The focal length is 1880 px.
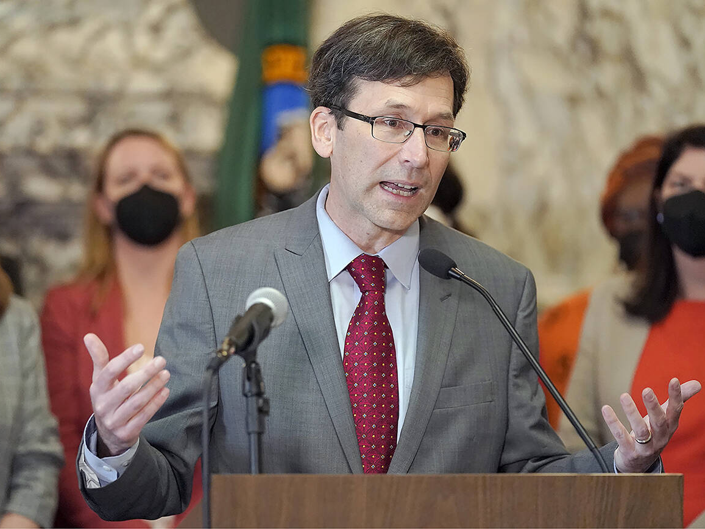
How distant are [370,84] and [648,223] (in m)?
2.41

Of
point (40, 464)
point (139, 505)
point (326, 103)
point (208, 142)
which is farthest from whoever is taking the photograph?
point (208, 142)

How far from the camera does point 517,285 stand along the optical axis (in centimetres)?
447

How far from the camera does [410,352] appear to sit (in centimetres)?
423

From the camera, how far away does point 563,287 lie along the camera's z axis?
8986mm

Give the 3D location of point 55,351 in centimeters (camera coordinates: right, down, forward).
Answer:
(-108, 32, 685)

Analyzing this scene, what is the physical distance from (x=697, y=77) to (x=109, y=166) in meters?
3.08

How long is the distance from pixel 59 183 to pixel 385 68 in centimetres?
451

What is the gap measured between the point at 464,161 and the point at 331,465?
520 centimetres

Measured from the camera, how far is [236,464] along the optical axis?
396cm

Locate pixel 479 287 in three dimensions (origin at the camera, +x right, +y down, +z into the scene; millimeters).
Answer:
(261, 47, 3842)

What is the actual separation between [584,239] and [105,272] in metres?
2.77

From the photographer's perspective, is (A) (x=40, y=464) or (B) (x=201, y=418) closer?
(B) (x=201, y=418)

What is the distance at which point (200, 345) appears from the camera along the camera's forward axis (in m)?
3.96

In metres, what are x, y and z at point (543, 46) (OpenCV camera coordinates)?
(0.92, -1.05, 9.06)

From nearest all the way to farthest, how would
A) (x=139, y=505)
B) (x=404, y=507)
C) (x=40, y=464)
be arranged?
1. (x=404, y=507)
2. (x=139, y=505)
3. (x=40, y=464)

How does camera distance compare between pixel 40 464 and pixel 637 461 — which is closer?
pixel 637 461

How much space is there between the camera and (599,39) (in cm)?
906

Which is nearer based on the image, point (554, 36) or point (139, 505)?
point (139, 505)

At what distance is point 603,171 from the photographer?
896cm

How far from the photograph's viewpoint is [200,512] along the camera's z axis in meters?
3.02

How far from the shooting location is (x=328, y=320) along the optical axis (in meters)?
4.07

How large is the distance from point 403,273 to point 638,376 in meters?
1.83
